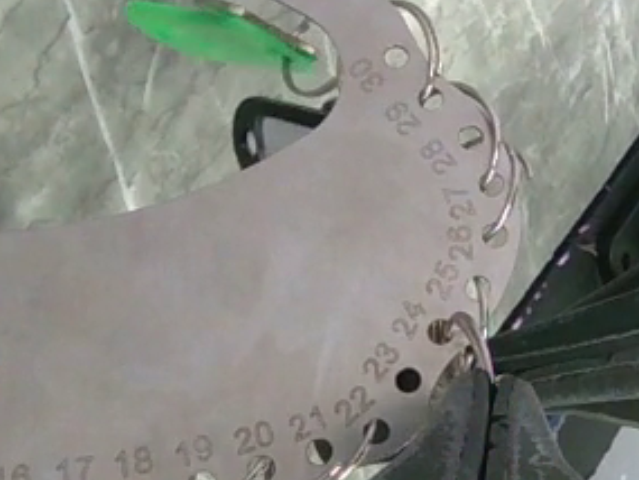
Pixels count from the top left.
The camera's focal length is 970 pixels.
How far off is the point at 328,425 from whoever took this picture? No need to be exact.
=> Approx. 16 centimeters.
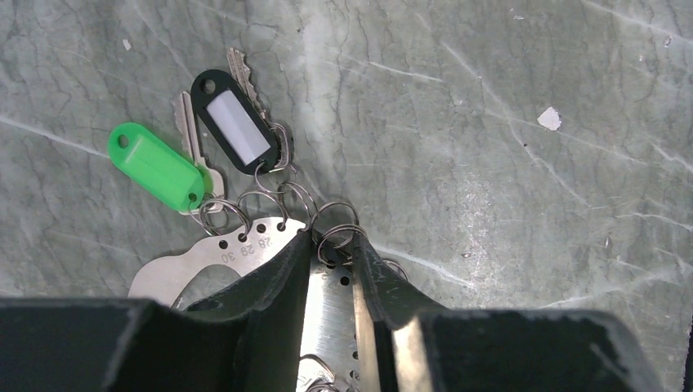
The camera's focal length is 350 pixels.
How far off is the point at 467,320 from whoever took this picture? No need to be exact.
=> Approx. 3 centimeters.
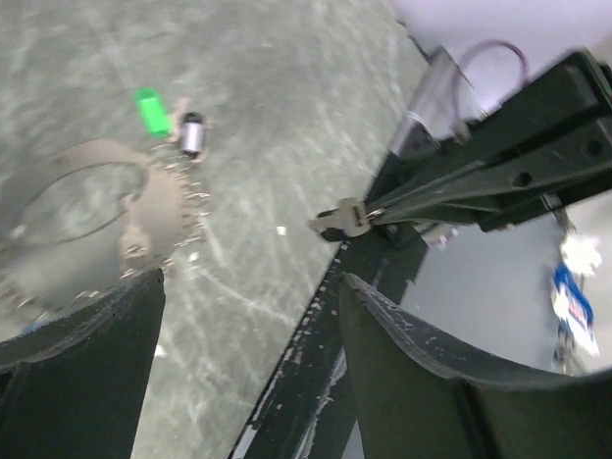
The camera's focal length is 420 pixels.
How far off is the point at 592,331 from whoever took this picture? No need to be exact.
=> Approx. 88 centimeters.
